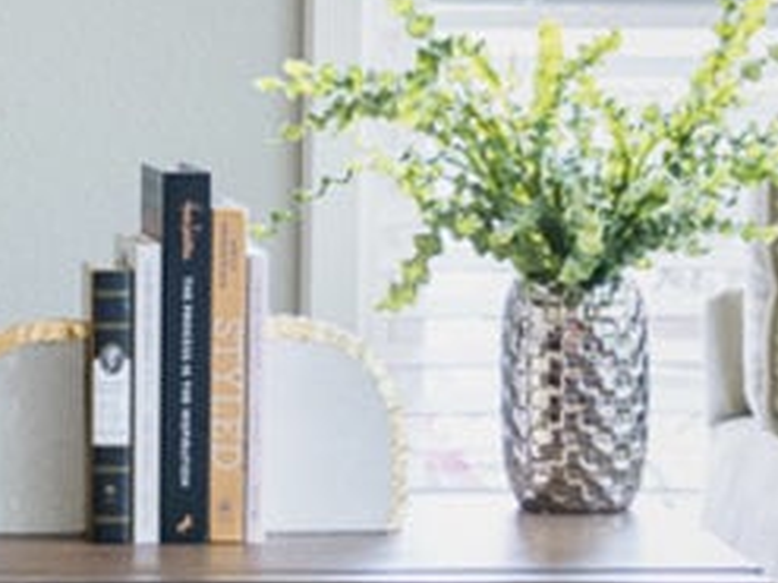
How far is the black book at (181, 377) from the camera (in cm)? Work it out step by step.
Endpoints: (177, 168), (177, 543)
True size ≈ 27.1 cm
Size in the image = 543 - 168 = 375 px
Focal length ≈ 3130 px
Distance from the camera = focal length · true size / size in the image = 3130 · 27.1 / 375 = 226.2 cm
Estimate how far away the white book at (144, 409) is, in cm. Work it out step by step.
Endpoints: (140, 234), (138, 545)
True size ≈ 22.4 cm
Size in the image = √((140 - 138)² + (545 - 234)²) = 311 px
Distance from the camera = focal length · true size / size in the image = 3130 · 22.4 / 311 = 225.4 cm
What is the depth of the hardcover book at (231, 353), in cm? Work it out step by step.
Endpoints: (231, 205), (227, 545)
True size ≈ 24.7 cm
Size in the image = √((231 - 227)² + (545 - 205)²) = 340 px
Distance from the camera = focal length · true size / size in the image = 3130 · 24.7 / 340 = 227.4 cm
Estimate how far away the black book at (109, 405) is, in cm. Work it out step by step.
Endpoints: (109, 265), (109, 545)
True size ≈ 20.1 cm
Size in the image = 545 - 265 = 280 px
Distance from the camera = focal length · true size / size in the image = 3130 · 20.1 / 280 = 224.7 cm
